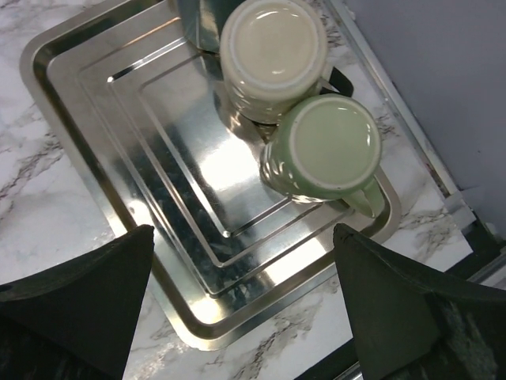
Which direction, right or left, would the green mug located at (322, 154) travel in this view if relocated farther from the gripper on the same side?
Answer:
Right
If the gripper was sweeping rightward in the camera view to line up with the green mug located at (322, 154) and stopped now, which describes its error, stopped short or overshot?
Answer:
Stopped short
